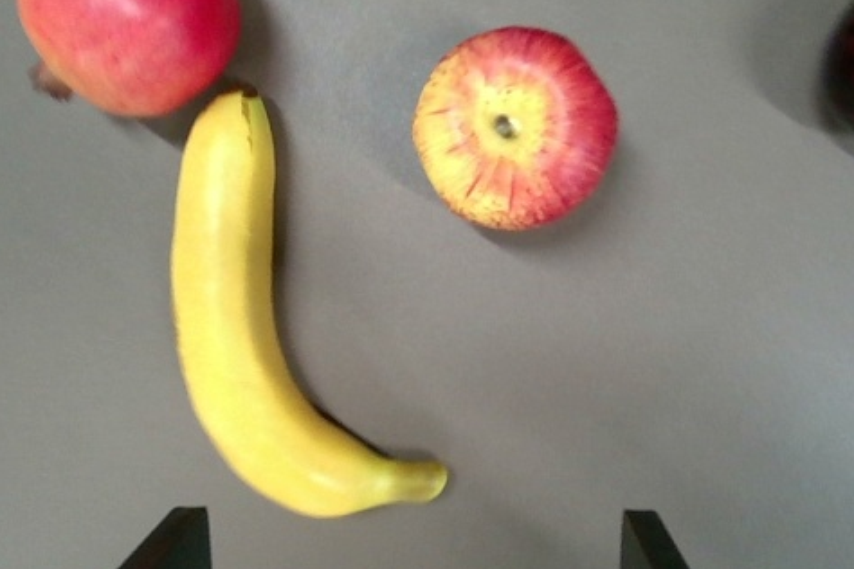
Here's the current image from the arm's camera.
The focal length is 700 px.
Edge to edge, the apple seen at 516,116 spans 6.8 cm.
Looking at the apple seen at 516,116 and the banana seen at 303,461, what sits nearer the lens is the apple.
